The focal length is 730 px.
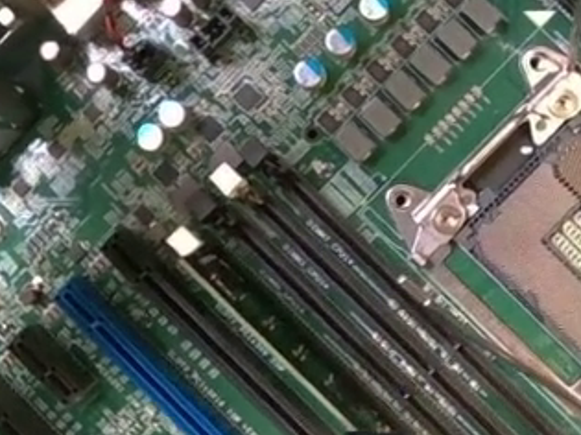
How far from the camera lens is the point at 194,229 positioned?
21.6cm

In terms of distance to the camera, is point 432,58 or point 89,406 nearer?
point 432,58

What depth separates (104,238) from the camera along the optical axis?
22.3 centimetres

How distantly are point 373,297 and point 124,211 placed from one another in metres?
0.079

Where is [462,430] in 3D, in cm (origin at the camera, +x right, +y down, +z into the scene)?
(5.1, 6.3, 21.4)

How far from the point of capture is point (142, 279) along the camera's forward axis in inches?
8.32

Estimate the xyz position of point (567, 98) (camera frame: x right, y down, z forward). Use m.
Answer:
(0.078, -0.034, 0.201)

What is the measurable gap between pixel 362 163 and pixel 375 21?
1.62 inches

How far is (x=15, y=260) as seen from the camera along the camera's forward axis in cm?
22.6

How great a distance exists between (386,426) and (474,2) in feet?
0.403

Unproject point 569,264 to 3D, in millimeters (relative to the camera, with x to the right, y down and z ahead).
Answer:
(81, 14, 207)

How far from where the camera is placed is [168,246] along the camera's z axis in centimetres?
22.0

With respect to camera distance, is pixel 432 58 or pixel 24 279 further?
pixel 24 279

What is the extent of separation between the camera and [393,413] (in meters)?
0.214

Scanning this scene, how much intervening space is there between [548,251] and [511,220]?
0.014 meters

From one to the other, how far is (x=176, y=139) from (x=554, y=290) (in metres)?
0.120

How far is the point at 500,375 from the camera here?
21.1 cm

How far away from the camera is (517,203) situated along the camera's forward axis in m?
0.207

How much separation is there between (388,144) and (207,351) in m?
0.079

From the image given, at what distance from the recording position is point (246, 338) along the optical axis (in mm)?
220
